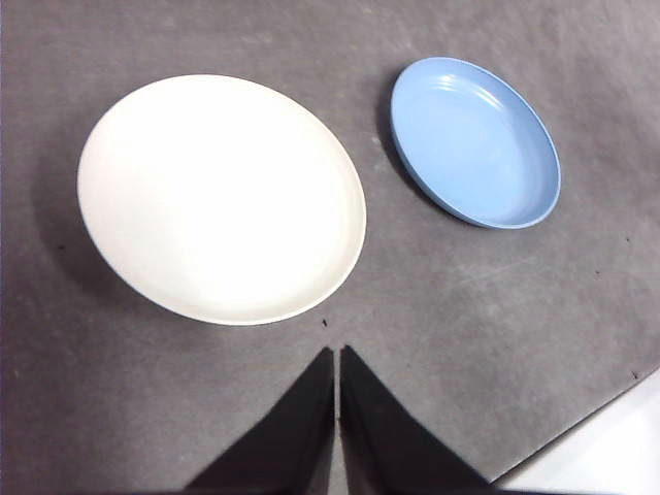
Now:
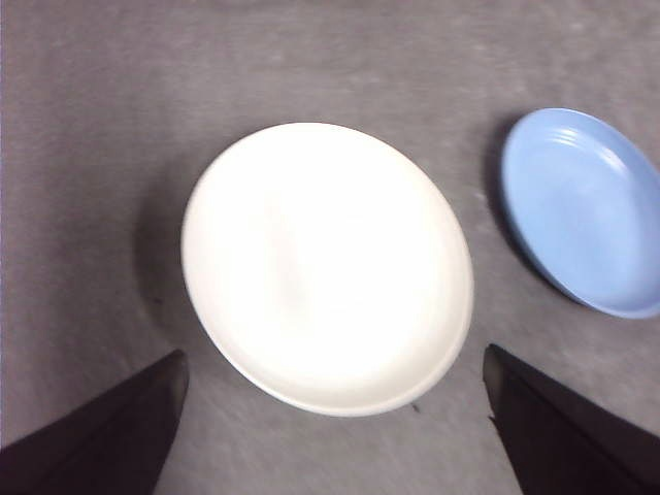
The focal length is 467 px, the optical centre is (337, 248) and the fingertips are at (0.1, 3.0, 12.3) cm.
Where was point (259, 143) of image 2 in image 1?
[154, 93]
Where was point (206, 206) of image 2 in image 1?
[103, 151]
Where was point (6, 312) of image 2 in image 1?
out of view
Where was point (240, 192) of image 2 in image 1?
[138, 140]
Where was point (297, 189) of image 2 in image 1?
[197, 137]
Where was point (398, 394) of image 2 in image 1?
[302, 305]
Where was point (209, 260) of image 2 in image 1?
[109, 203]
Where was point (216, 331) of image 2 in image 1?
[118, 264]
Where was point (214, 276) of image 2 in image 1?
[115, 218]
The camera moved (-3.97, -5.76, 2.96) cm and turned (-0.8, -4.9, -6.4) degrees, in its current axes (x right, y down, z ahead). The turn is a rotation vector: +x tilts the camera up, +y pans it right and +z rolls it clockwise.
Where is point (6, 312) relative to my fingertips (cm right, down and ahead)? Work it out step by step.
Match in image 1: out of view, so can't triangulate
Estimated depth ~ 26.0 cm
Right of the camera = (x - centre x) * depth / focal length = (6 - 337) * 26.0 / 467 = -18.4 cm
Down from the camera = (y - centre y) * depth / focal length = (312 - 248) * 26.0 / 467 = 3.6 cm
From the fingertips = (right, down, depth) - fingertips = (-18.4, 3.6, 26.0) - (0.1, 3.0, 12.3) = (-18.5, 0.6, 13.7) cm
If I closed now, would that point be between the fingertips? no
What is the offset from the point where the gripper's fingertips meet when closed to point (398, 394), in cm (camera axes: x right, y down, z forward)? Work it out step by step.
Match in image 1: (302, 305)
Lens distortion: small
With the camera's turn undone = (302, 305) rotated by (0.8, 4.9, 6.4) degrees = (336, 296)
Disparity in y = 296 - 394 = -98 px
Pixels from centre = 296 - 248 = 48 px
Depth = (focal length * move down - pixels from centre * move ahead) / disparity = (467 * (-5.76) - 48 * 2.96) / (-98) = (-2689.92 - 142.08) / (-98) = -2832 / (-98) = 28.9 cm
Right of the camera = (x - centre x) * depth / focal length = (398 - 337) * 28.9 / 467 = 3.8 cm
Down from the camera = (y - centre y) * depth / focal length = (394 - 248) * 28.9 / 467 = 9.0 cm
From the fingertips = (right, down, depth) - fingertips = (3.8, 9.0, 28.9) - (0.1, 3.0, 12.3) = (3.7, 6.0, 16.6) cm
If I closed now, would that point be between the fingertips? no
